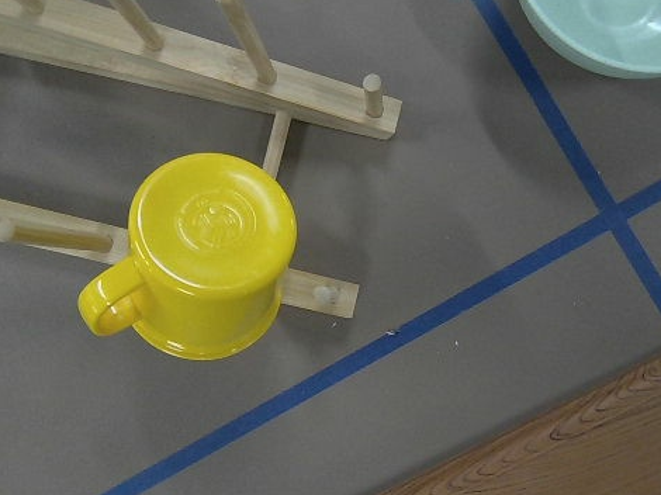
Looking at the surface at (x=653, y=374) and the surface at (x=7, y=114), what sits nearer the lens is the surface at (x=653, y=374).
